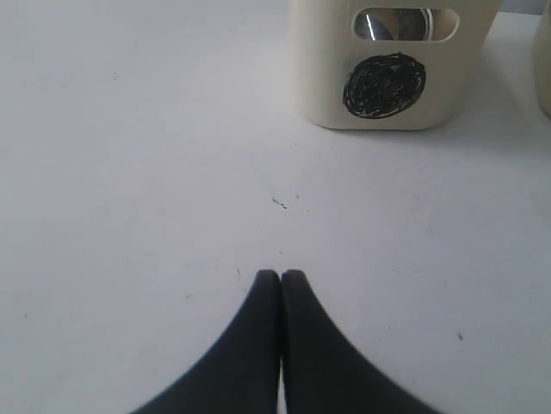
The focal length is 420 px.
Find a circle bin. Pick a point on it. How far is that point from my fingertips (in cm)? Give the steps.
Where the fingertips would meet: at (279, 300), depth ≈ 12.0 cm
Circle bin: at (462, 76), depth ≈ 35.4 cm
Ahead = object depth − fingertip depth = 35.4 − 12.0 = 23.4 cm
Right of the fingertips ≈ 15.4 cm
Down from the fingertips ≈ -12.4 cm
Total distance = √(ahead² + right² + down²) = √(23.4² + 15.4² + (-12.4)²) = 30.6 cm
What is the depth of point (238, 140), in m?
0.380
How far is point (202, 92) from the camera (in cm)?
44.0
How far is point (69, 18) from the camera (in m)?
0.571
